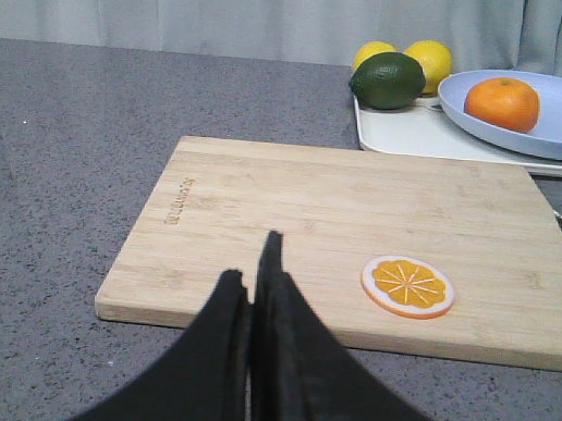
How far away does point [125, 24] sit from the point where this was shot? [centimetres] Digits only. 79.7
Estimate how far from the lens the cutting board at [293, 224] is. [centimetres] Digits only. 40.9
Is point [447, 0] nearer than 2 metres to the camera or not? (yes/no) yes
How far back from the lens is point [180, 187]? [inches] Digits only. 17.4
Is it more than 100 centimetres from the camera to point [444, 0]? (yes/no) no
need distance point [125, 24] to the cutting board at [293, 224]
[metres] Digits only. 0.545
